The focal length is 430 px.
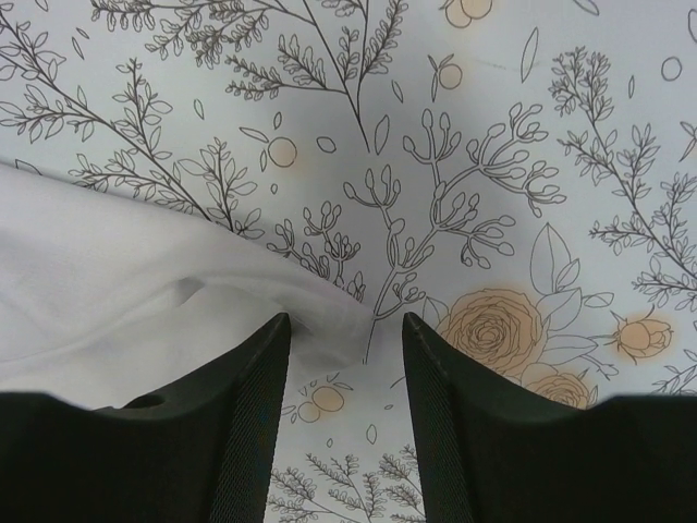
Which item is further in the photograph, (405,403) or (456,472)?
(405,403)

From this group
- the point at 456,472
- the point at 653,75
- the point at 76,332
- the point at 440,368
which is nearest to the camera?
the point at 456,472

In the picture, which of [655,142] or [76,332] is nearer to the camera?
[655,142]

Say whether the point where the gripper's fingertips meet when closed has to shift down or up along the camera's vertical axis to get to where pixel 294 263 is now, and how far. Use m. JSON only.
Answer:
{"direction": "up", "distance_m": 0.020}

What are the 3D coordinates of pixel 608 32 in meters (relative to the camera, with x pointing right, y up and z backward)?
(0.074, 0.066, -0.120)

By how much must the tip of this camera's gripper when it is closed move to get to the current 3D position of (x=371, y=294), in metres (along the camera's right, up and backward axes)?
(0.009, 0.009, -0.001)

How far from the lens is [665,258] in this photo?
5.67 inches

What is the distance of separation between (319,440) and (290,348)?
1.88 inches

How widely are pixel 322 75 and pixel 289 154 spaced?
2.5 centimetres

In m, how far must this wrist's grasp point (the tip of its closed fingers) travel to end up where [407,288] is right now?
0.025

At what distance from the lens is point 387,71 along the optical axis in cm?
12.5

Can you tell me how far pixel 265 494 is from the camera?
10.7cm

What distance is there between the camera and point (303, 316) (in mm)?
149

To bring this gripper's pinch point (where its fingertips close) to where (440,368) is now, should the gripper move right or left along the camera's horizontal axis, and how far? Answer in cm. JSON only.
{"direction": "right", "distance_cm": 2.1}

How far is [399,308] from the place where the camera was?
0.499 ft

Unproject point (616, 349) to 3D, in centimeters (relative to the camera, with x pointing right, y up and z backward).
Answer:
(9.9, -3.1, -15.7)

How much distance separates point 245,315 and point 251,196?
42 millimetres

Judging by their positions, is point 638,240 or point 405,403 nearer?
point 638,240

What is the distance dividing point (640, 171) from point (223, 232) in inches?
5.31

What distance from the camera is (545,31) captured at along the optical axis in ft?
0.394

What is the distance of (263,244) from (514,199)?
84mm

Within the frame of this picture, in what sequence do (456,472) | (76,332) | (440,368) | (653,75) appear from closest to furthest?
(456,472), (440,368), (653,75), (76,332)

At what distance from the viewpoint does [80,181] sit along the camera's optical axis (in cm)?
13.7

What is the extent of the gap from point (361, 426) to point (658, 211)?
131 mm

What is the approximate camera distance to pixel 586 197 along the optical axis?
0.137 metres

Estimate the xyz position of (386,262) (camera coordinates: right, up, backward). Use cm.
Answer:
(1.3, 0.1, -14.6)

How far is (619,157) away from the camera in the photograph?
0.132 m
